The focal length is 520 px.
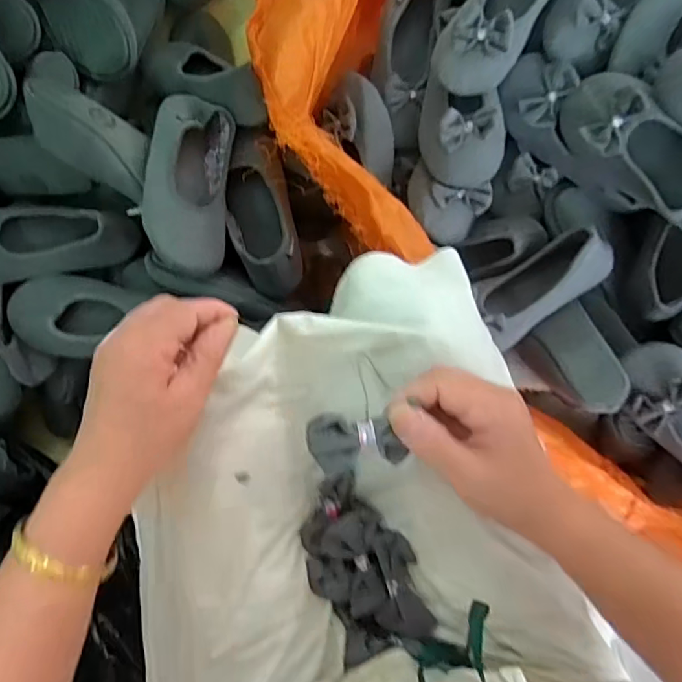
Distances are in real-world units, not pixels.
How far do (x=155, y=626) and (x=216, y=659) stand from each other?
50 mm

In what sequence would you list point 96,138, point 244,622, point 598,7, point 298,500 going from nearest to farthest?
point 244,622 → point 298,500 → point 96,138 → point 598,7

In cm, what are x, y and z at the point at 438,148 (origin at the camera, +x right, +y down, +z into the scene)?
(11.9, -24.5, 66.5)

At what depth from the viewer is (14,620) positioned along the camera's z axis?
10.29 inches

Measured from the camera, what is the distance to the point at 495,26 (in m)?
0.61

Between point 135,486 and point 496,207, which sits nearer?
point 135,486

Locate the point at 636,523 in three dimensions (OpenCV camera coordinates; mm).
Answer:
(315, 195, 617)

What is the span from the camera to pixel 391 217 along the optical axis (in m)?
0.59

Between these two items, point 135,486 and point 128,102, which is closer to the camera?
point 135,486

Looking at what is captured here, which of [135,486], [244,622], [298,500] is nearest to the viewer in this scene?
[135,486]

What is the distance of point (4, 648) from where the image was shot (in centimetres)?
25.8

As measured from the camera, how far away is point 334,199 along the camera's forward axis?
0.59 metres

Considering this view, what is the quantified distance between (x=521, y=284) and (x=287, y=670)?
1.672ft

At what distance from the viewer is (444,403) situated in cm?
33.1

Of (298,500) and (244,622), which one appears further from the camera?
(298,500)

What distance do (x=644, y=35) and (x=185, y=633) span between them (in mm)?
778

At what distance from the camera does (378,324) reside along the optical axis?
393 mm

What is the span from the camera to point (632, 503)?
24.21 inches

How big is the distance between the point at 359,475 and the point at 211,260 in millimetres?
306

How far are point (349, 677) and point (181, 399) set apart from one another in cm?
25.2

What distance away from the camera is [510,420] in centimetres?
32.8

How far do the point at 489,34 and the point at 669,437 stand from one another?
1.705ft

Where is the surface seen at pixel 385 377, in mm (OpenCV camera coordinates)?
(31, 26, 394)
